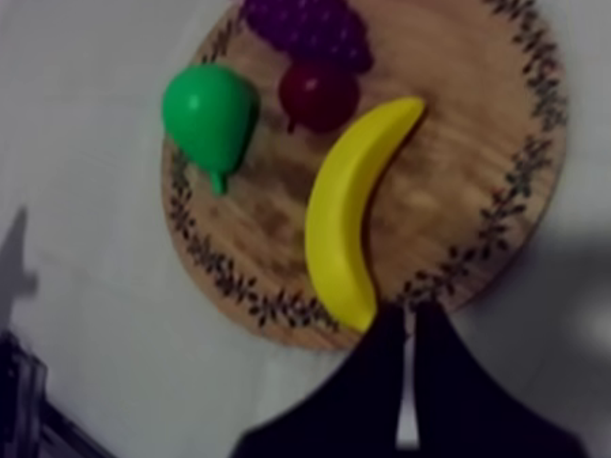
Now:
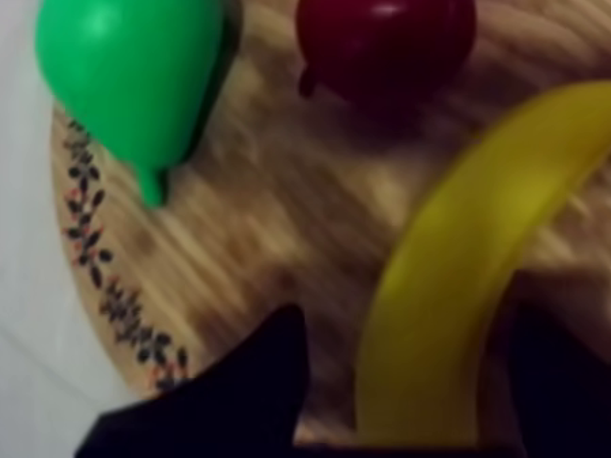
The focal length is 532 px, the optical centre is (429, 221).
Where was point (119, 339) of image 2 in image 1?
[196, 263]
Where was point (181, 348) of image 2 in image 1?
[230, 259]
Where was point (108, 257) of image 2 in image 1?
[193, 223]
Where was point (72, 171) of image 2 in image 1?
[173, 184]
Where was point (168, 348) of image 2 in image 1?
[223, 261]
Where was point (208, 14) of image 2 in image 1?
[245, 98]
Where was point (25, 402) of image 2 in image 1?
[125, 337]
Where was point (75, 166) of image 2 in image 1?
[175, 181]
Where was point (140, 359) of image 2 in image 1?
[207, 271]
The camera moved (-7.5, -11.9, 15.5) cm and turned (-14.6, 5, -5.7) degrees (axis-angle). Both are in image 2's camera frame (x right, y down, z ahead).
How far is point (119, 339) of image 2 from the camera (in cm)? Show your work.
Match in image 1: (196, 263)
Lens distortion: too large to triangulate
Estimated depth ≈ 17.3 cm
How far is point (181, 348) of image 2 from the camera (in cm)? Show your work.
Match in image 1: (230, 259)
Lens distortion: too large to triangulate
Estimated depth ≈ 16.9 cm
